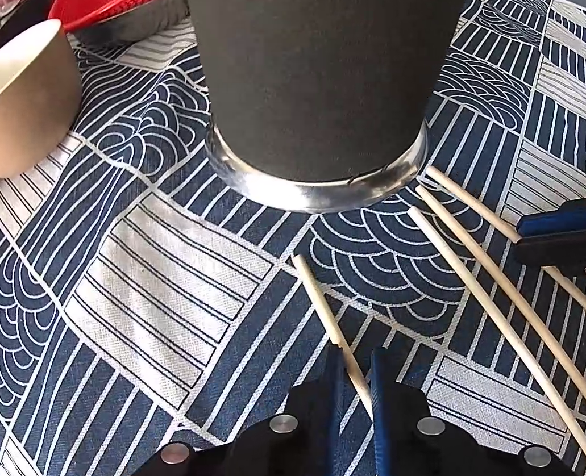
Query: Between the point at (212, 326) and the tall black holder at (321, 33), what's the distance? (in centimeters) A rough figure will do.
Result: Just about 11 cm.
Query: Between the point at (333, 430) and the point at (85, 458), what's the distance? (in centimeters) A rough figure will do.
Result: Just about 11 cm.
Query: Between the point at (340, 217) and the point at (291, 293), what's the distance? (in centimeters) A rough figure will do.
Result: Just about 4 cm.
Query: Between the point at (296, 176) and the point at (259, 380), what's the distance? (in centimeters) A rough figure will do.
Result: Just about 8 cm.
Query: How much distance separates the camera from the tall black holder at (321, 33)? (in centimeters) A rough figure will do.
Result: Roughly 9 cm from the viewpoint.
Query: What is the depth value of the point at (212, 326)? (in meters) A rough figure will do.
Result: The camera is 0.13 m from the point at (212, 326).
